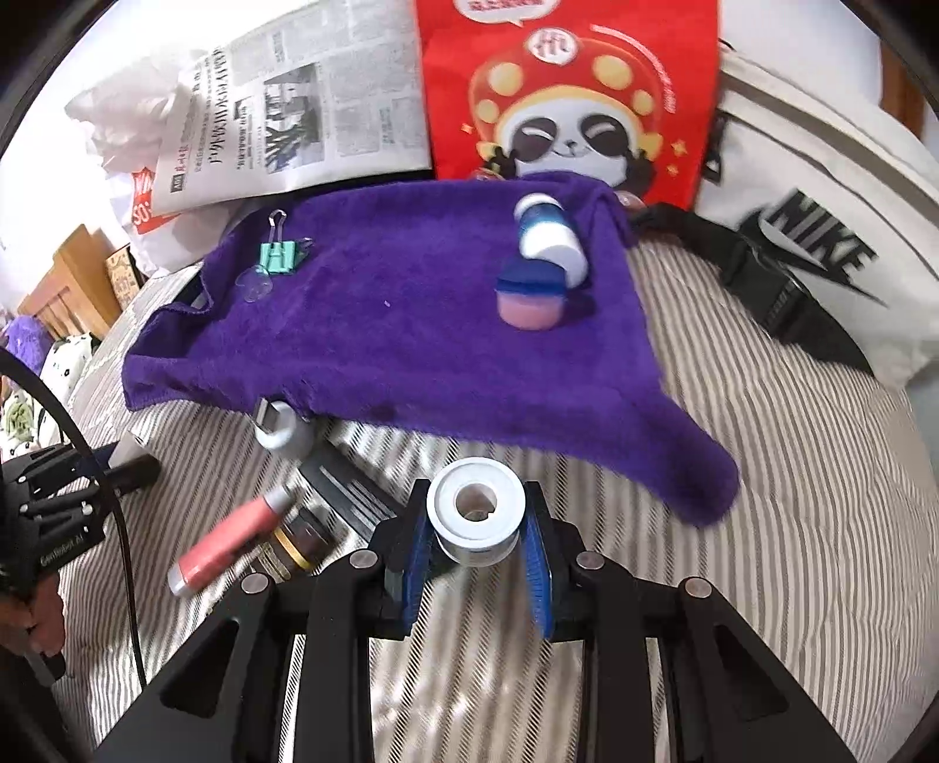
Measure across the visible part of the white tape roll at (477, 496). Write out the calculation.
True span ≈ 2.7 cm
Opposite edges: (427, 500), (520, 522)
Apparent span = √((520 - 427)² + (522 - 500)²) = 96 px
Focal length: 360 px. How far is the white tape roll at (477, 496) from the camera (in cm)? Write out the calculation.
Depth = focal length · true span / apparent span = 360 · 2.7 / 96 = 10.1 cm
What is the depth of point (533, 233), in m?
0.199
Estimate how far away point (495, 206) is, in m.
0.256
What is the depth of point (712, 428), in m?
0.155
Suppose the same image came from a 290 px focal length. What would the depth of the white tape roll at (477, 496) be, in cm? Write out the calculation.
Depth = focal length · true span / apparent span = 290 · 2.7 / 96 = 8.2 cm
